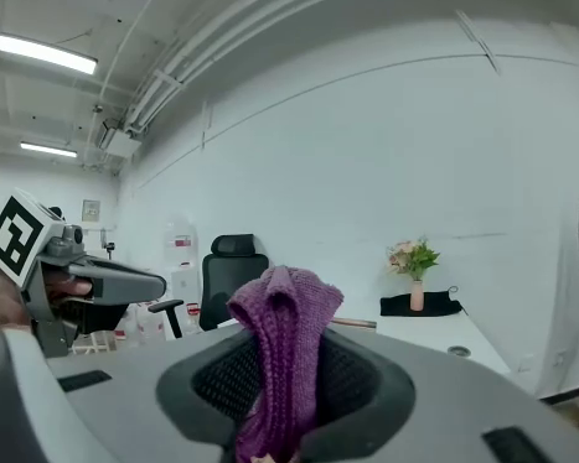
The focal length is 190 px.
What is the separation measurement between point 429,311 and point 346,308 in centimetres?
36.5

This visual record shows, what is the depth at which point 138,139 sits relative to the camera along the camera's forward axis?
2.52 metres

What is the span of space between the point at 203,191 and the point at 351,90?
1.51 meters

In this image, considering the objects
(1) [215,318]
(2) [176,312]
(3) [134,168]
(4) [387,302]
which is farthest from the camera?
(3) [134,168]

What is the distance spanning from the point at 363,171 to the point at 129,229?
4124mm

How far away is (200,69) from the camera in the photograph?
1.37m

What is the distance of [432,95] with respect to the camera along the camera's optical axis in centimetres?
75.9

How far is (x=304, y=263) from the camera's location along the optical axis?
1.15m

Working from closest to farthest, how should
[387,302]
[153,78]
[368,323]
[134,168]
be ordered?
[368,323], [387,302], [153,78], [134,168]

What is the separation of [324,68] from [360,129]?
629 mm

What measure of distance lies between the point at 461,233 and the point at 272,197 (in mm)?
1142

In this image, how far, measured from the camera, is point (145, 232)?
253.0 centimetres

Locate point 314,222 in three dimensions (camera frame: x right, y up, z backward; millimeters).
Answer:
(150, 56, -1123)

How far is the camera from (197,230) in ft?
5.72

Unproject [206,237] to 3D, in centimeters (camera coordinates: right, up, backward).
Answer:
(-77.3, -5.4, -166.4)

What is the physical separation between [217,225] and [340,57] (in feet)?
5.46

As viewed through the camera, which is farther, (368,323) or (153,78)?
(153,78)

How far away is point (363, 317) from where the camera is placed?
2.289ft

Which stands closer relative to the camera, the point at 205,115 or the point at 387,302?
the point at 387,302

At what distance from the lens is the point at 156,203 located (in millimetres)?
2319

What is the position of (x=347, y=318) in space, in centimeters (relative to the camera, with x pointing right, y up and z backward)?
(23.1, -34.9, -69.0)

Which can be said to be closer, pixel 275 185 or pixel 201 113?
pixel 275 185

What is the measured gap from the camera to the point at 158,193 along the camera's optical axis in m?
2.32
